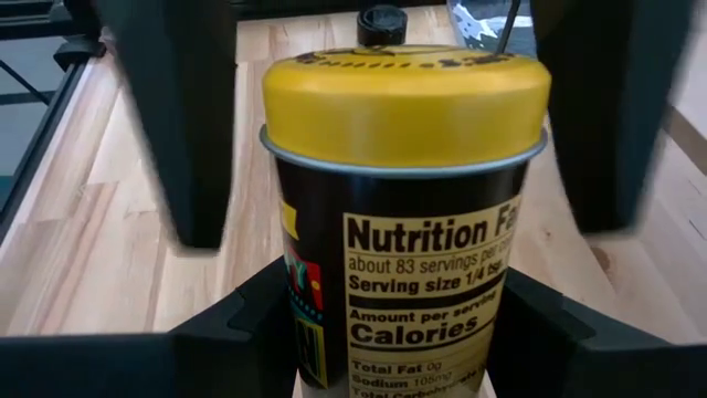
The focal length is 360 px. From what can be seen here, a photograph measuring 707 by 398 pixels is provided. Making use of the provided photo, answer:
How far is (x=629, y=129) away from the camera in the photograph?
0.058 m

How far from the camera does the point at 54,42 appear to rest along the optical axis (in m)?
0.487

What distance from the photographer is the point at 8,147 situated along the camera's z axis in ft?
4.327

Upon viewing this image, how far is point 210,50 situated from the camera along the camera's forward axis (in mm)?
75

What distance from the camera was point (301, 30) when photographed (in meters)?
0.487

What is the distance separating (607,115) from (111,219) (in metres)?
0.368

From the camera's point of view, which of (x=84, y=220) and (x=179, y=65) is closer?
(x=179, y=65)

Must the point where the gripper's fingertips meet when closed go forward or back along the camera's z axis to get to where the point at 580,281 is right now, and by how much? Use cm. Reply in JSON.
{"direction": "forward", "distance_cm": 17.4}

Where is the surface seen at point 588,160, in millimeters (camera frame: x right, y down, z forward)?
(44, -8, 67)

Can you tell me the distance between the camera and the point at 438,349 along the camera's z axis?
65mm

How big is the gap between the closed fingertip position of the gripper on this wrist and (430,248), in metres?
0.055

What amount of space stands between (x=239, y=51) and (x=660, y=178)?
492 mm

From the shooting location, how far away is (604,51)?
6.4 centimetres

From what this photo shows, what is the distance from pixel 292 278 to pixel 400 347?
25 mm

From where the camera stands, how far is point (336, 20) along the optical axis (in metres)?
0.501

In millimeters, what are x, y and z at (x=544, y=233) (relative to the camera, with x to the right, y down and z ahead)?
(163, 28, 307)

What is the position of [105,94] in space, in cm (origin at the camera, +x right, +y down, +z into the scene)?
(-29.2, -12.5, 41.4)

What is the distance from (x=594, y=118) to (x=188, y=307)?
0.286 metres

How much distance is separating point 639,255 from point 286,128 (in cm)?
35.0

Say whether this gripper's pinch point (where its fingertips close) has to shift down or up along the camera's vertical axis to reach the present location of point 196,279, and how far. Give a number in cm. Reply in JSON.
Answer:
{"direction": "down", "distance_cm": 4.3}

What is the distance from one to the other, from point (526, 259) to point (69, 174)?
0.431 m

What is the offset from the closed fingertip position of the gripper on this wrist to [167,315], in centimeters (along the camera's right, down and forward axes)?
(-15.3, 6.8, 16.0)

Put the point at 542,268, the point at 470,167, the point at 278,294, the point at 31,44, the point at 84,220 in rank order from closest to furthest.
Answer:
1. the point at 470,167
2. the point at 278,294
3. the point at 542,268
4. the point at 84,220
5. the point at 31,44

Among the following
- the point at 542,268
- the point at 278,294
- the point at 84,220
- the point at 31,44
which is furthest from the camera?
the point at 31,44

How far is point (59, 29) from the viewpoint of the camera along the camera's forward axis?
47.4 centimetres

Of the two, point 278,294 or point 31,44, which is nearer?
point 278,294

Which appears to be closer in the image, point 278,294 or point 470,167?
point 470,167
